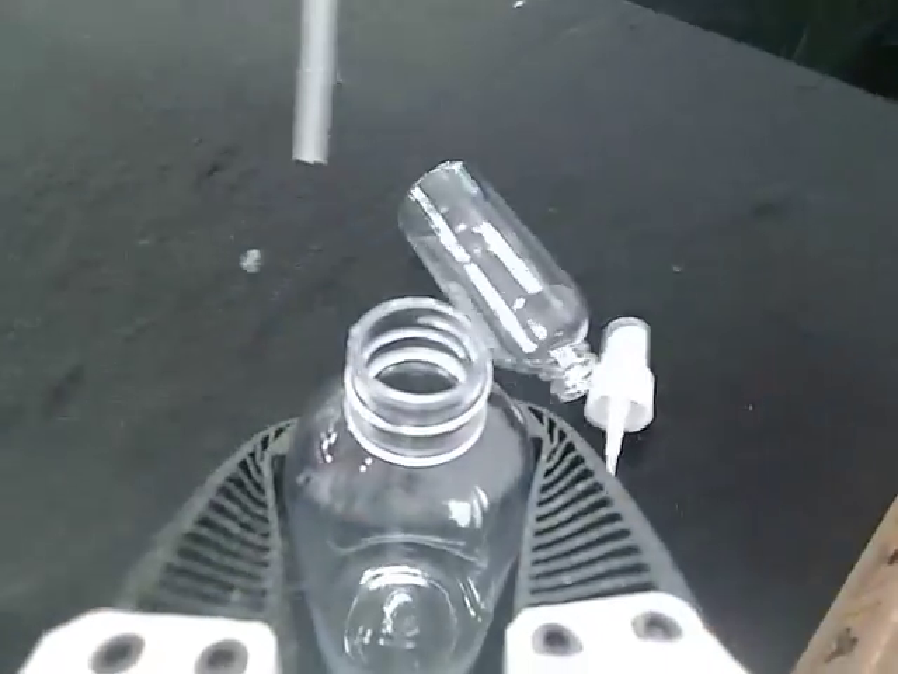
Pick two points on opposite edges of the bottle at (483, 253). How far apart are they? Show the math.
True span ~ 11.0 cm
Opposite edges: (424, 174), (585, 390)
Apparent span = sqrt((585 - 424)**2 + (390 - 174)**2) = 269 px
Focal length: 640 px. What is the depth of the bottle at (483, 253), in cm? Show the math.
Depth = focal length * true span / apparent span = 640 * 11.0 / 269 = 26.2 cm
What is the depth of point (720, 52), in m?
0.368
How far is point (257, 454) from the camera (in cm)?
11.5
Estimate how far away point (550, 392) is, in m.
0.242
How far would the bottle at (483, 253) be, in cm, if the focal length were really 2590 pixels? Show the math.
Depth = focal length * true span / apparent span = 2590 * 11.0 / 269 = 105.9 cm
